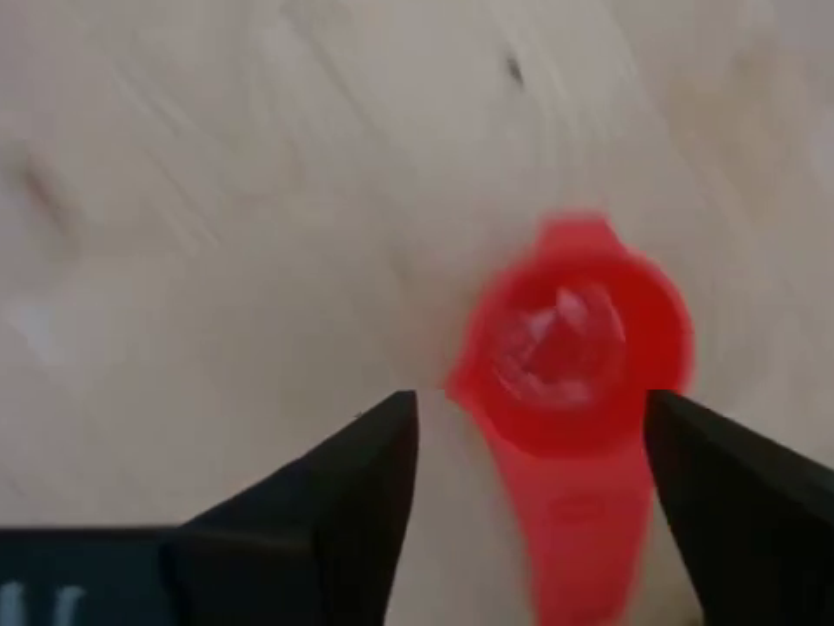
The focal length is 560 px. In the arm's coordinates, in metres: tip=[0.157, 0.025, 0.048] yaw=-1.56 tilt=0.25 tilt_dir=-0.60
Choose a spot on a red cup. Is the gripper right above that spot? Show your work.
Red cup: at (569, 355)
Going straight down, the gripper lands at: (485, 353)
Offset right in the image ≈ 0.023 m
Offset up in the image ≈ 0.000 m
Image right, in the arm's axes = (cos(yaw), sin(yaw)) = (cos(-1.56), sin(-1.56)) = (0.011, -1.000)
Image up, in the arm's axes = (-sin(yaw), cos(yaw)) = (1.000, 0.011)
Move = offset right × image right + offset up × image up = 0.023 × (0.011, -1.000) + 0.000 × (1.000, 0.011) = (0.000, -0.023) m
New position = tip + move = (0.157, 0.025) + (0.000, -0.023) = (0.157, 0.002) m
Distance to move = √(0.000² + (-0.023)²) = 0.023 m
Lined up (within 0.02 m)? 0.023 ≥ 0.02, so no
